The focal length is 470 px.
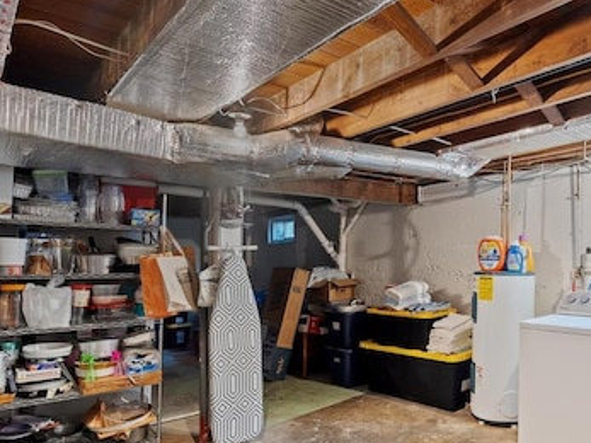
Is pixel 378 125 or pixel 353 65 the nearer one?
pixel 353 65

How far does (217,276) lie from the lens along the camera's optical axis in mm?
3521

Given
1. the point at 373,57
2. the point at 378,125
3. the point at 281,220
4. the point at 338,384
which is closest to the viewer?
the point at 373,57

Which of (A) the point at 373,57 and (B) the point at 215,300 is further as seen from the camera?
(B) the point at 215,300

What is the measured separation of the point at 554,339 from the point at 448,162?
1.50 metres

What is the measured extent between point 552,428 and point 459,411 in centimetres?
130

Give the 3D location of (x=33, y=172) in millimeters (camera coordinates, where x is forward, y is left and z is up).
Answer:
(3352, 1603, 292)

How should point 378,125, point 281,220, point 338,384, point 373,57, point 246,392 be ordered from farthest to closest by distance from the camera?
1. point 281,220
2. point 338,384
3. point 246,392
4. point 378,125
5. point 373,57

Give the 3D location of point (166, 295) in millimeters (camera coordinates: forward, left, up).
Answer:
(3368, 837, -510)

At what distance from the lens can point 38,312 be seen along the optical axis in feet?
10.4

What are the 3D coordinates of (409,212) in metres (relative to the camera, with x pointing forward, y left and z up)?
(5.14, -1.30, 0.10)

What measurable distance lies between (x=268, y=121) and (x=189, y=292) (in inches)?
52.7

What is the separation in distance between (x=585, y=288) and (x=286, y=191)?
8.63 ft

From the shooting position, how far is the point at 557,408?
257 cm

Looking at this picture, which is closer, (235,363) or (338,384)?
(235,363)

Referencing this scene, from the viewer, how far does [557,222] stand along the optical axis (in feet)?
12.3

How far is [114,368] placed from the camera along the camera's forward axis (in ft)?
11.1

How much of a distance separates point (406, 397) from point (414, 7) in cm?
343

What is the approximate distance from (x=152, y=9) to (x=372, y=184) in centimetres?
309

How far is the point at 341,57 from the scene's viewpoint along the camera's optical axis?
2.45 m

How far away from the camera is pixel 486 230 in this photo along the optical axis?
436 centimetres

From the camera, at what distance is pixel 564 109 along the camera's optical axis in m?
2.58

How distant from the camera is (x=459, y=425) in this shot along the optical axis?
11.4 ft
